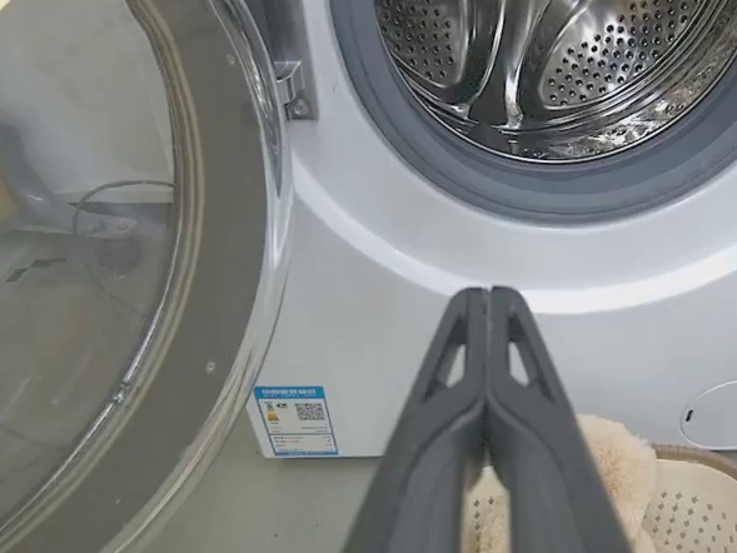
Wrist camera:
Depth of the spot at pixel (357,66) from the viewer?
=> 0.436 meters
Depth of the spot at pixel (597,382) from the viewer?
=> 0.561 meters
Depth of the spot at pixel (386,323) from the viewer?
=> 0.550 meters
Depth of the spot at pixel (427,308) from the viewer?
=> 0.532 meters
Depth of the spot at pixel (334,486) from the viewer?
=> 0.689 meters
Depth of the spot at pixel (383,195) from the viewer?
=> 0.494 meters
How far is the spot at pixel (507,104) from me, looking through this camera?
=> 0.803 meters
